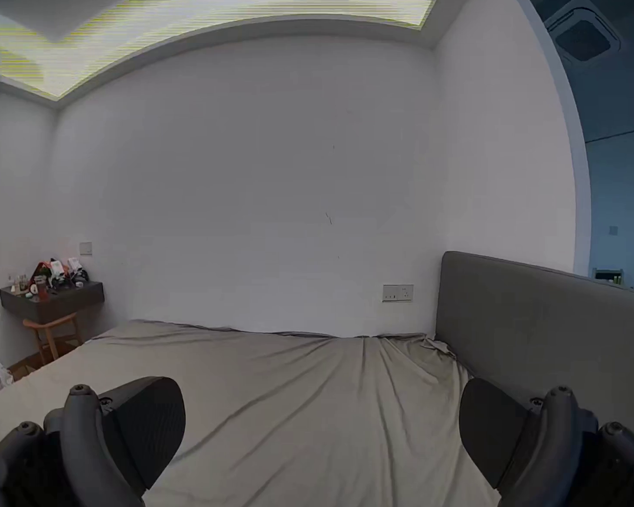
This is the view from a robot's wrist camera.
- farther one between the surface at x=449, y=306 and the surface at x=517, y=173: the surface at x=449, y=306
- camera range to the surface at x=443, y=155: 1235 millimetres
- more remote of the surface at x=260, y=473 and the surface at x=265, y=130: the surface at x=265, y=130
